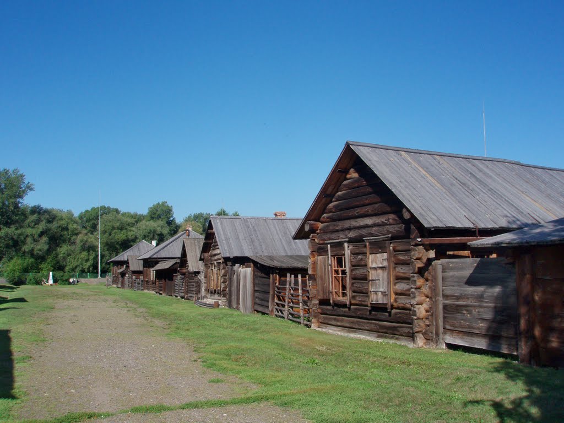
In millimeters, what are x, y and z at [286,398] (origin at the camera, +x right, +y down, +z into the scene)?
(75, 2993, 8344)

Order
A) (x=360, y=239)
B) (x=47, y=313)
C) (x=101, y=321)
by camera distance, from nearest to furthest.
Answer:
(x=360, y=239)
(x=101, y=321)
(x=47, y=313)

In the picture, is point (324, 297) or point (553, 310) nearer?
point (553, 310)

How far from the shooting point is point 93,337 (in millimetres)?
16969

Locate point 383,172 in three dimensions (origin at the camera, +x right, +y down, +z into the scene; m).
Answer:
(2.85, -1.09, 14.64)

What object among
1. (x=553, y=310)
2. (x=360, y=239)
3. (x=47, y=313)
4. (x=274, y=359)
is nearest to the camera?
(x=553, y=310)

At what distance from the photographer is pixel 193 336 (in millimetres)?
17016

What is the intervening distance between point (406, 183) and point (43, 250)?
76855mm

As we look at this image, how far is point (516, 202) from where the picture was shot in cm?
1522

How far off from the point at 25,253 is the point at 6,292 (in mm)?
35534

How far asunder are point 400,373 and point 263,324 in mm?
10427

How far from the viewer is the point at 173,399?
8.54 m

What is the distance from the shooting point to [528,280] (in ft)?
32.4

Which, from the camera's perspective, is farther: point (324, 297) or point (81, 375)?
point (324, 297)

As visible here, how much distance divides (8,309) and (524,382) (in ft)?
86.3

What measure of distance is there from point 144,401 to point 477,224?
8.96 metres

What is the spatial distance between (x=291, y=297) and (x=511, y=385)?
546 inches

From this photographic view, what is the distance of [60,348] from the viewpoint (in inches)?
577

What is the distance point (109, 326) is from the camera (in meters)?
20.4

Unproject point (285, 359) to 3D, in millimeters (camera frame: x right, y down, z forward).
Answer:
(70, 3422, 12016)

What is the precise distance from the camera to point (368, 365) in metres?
11.0

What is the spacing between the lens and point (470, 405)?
7.51 m
